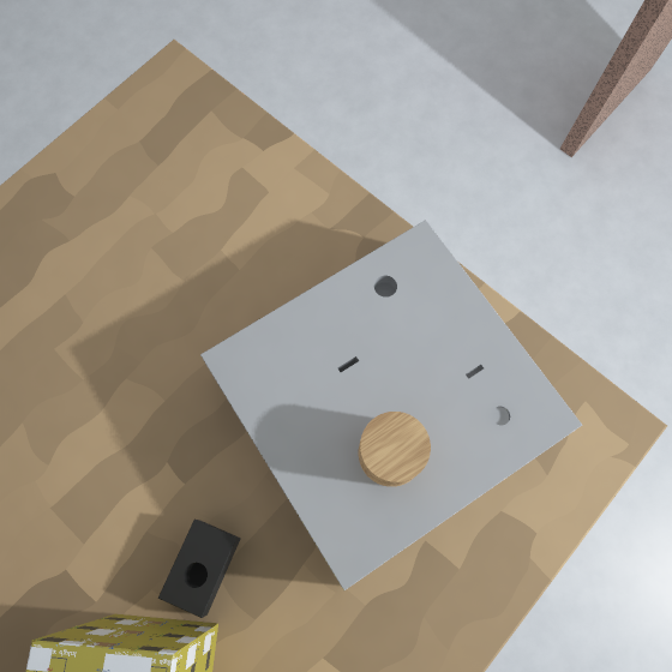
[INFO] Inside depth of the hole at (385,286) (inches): 0.6
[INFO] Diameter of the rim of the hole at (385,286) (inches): 0.8
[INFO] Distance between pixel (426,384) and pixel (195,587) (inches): 9.4
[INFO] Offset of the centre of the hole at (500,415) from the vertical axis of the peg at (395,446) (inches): 3.5
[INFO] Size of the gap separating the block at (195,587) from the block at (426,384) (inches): 2.0
